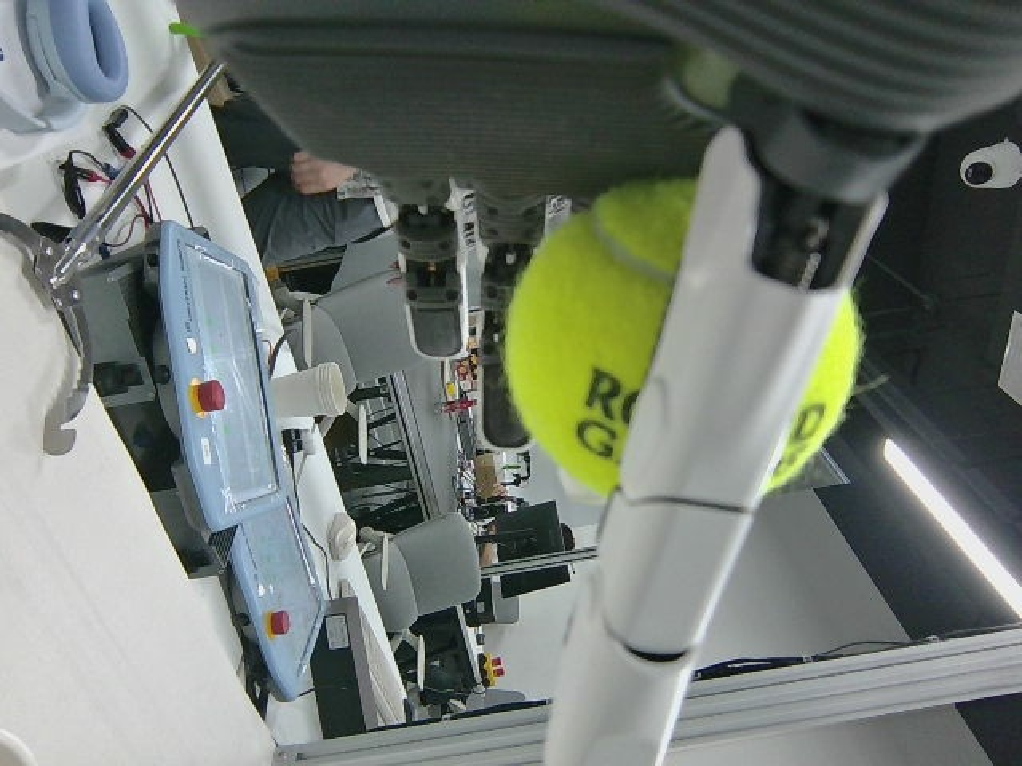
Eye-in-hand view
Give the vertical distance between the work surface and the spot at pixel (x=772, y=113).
Approx. 14.0 inches.
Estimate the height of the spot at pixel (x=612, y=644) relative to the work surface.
Approx. 13.2 inches.
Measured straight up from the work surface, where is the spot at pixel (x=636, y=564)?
Approx. 13.3 inches.
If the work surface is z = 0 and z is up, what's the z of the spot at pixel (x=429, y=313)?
Approx. 11.9 inches.
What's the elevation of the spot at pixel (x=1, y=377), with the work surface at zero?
Approx. 0.0 inches.
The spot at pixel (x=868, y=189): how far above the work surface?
Approx. 14.3 inches.
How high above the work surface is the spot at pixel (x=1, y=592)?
Approx. 0.0 inches.
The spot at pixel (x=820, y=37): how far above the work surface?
Approx. 14.1 inches.
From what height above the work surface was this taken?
Approx. 13.0 inches.
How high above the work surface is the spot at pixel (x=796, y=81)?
Approx. 14.0 inches.
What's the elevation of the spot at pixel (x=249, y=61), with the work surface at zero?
Approx. 12.0 inches.
